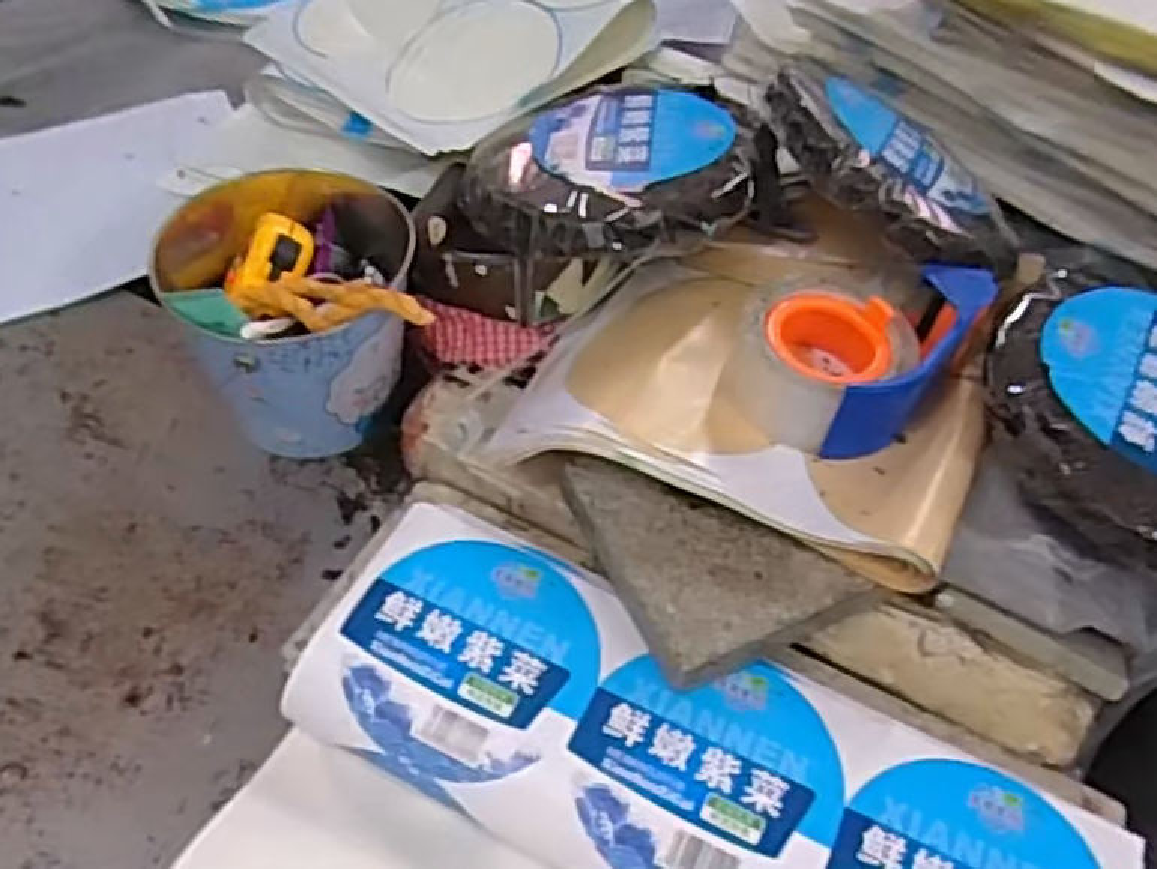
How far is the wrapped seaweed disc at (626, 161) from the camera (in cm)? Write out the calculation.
Opposite edges: (462, 174), (754, 174)
Actual size ≈ 19.2 cm
Size in pixels = 754 − 462 = 292 px
Focal length ≈ 1050 px
Distance = focal length × actual size ÷ size in pixels = 1050 × 19.2 ÷ 292 = 69.0 cm
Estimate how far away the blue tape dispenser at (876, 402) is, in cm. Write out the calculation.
Opposite edges: (987, 270), (815, 453)
Actual size ≈ 15.1 cm
Size in pixels = √((987 − 815)² + (453 − 270)²) = 251 px
Distance = focal length × actual size ÷ size in pixels = 1050 × 15.1 ÷ 251 = 63.2 cm
